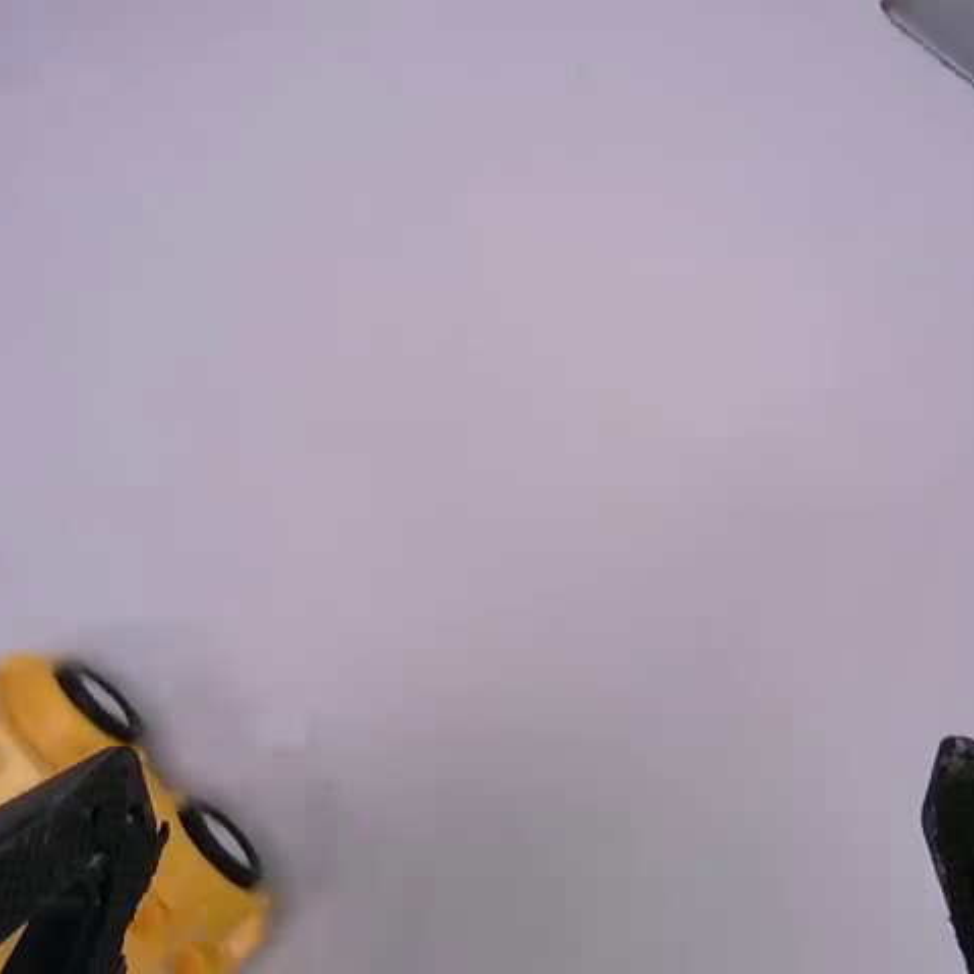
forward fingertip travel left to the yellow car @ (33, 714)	7.1 cm
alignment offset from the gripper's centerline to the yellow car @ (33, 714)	11.7 cm left, then 5.3 cm down
